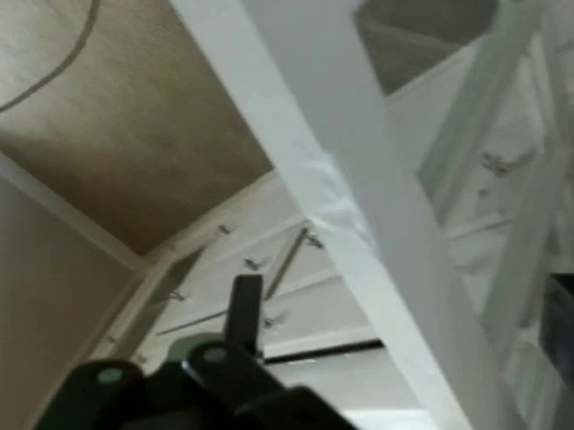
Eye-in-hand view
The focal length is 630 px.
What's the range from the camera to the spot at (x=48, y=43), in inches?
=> The depth is 75.0 in.
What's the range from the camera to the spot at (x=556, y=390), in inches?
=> The depth is 22.3 in.
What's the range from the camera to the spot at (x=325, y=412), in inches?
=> The depth is 3.8 in.
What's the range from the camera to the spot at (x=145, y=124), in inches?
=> The depth is 80.1 in.
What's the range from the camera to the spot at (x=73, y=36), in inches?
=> The depth is 72.2 in.
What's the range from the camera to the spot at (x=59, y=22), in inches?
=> The depth is 71.3 in.
